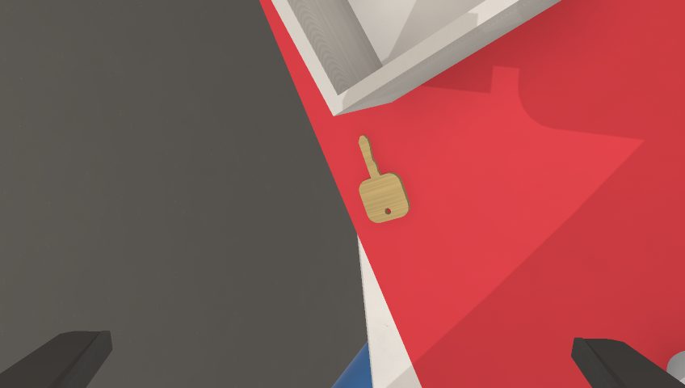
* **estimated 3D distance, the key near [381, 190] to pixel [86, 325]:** 38 cm
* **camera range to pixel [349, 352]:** 112 cm
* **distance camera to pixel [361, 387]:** 64 cm
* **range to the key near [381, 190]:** 32 cm
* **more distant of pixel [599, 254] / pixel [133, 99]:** Pixel [133, 99]
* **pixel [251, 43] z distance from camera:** 80 cm
